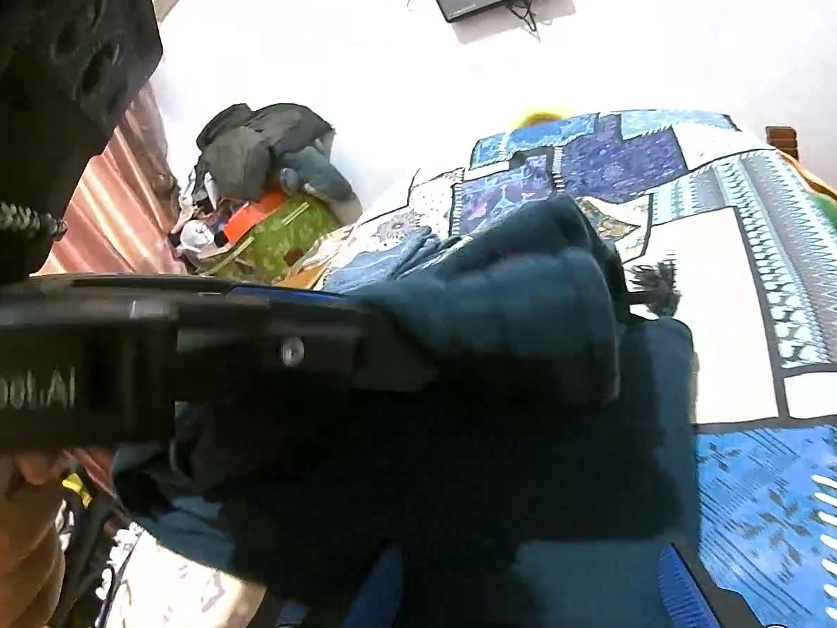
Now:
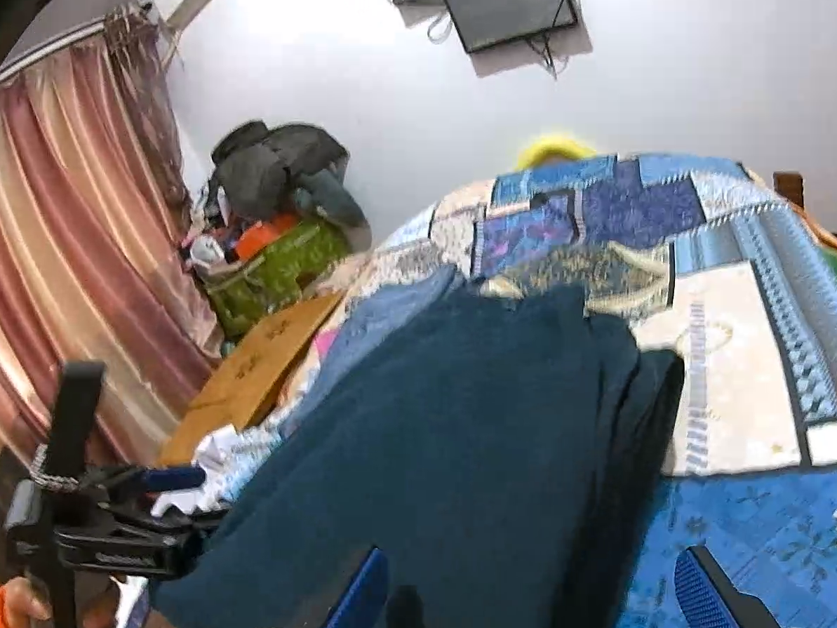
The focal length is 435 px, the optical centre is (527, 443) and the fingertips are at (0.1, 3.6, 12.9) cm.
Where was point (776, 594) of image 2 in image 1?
[739, 575]
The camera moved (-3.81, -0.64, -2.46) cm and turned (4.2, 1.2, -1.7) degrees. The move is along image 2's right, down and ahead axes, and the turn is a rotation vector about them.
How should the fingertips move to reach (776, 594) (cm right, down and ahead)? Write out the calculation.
Same point in image 1: (739, 575)
Lens distortion: too large to triangulate
Depth ~ 15.9 cm
Right of the camera ~ 10.9 cm
Down from the camera ~ 6.6 cm
From the fingertips = (right, down, depth) - fingertips = (10.9, 6.6, 15.9) - (0.1, 3.6, 12.9) = (10.8, 3.0, 3.0) cm
Between the fingers? no
